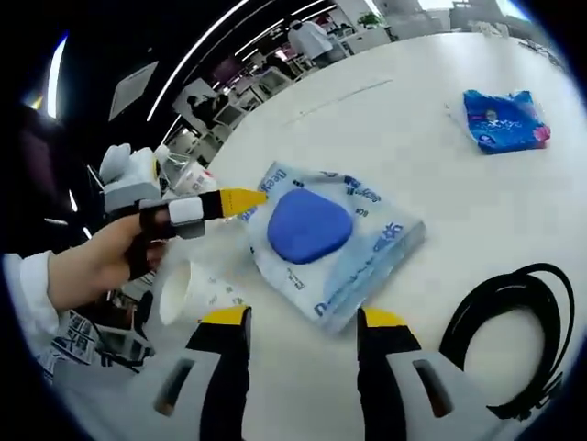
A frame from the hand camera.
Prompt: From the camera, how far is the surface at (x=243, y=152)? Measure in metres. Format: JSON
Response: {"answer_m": 0.512}

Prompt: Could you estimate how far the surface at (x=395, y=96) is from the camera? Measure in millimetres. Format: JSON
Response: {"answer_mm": 247}

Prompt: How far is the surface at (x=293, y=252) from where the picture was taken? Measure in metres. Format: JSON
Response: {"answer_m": 0.180}

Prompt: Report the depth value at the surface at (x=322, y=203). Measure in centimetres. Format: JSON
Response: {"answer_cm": 19.5}

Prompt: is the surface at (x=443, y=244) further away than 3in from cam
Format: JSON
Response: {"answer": true}

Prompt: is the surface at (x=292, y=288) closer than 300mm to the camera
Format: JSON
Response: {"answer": true}

